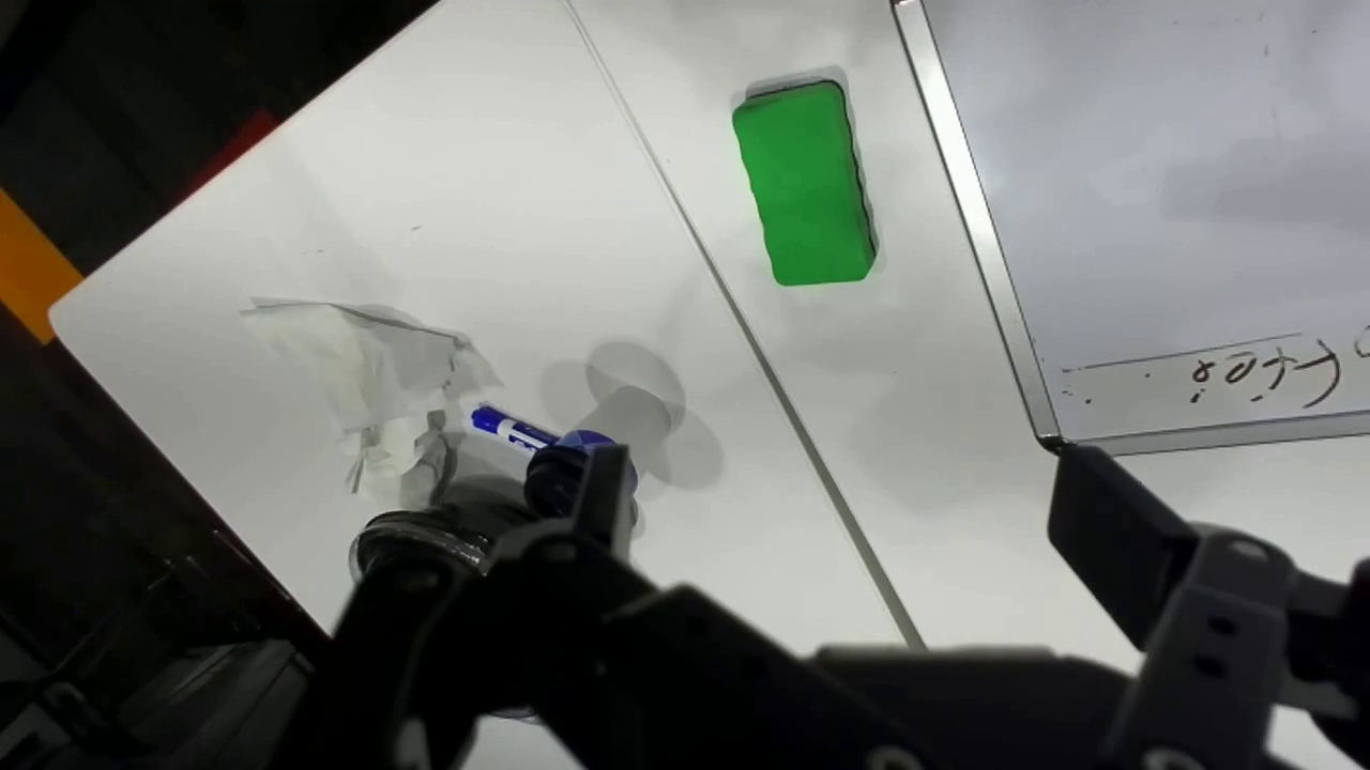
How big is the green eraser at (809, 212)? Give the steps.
Actual size ≈ 10.4 cm
Edges: (784, 89), (824, 282)
Apparent size = √((824 - 784)² + (282 - 89)²) = 197 px
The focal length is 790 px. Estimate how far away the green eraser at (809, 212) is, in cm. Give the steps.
Depth = focal length × actual size / apparent size = 790 × 10.4 / 197 = 41.7 cm
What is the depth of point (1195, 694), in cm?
8.0
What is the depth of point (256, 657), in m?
2.627
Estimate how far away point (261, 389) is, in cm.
79.9
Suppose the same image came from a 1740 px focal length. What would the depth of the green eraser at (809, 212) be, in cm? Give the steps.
Depth = focal length × actual size / apparent size = 1740 × 10.4 / 197 = 91.9 cm
